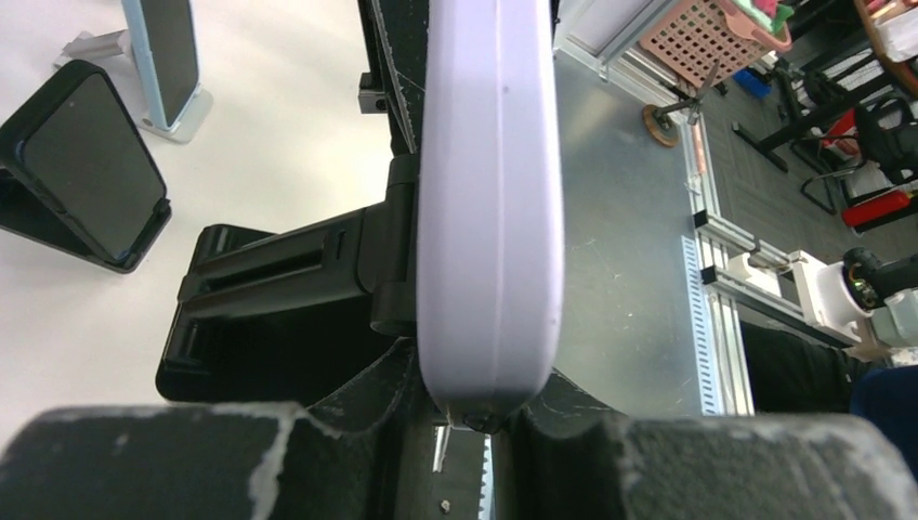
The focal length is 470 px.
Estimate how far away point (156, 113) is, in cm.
38.9
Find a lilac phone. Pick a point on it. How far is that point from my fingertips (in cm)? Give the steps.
Where the fingertips would meet: at (460, 320), depth ≈ 14.9 cm
Lilac phone: at (493, 217), depth ≈ 7.3 cm
Forward = object depth - fingertip depth = 7.3 - 14.9 = -7.6 cm
Right of the fingertips ≈ 0.6 cm
Down from the fingertips ≈ -2.5 cm
Straight-line distance = √(forward² + right² + down²) = √((-7.6)² + 0.6² + (-2.5)²) = 8.0 cm
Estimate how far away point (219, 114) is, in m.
0.462
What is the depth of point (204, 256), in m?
0.174
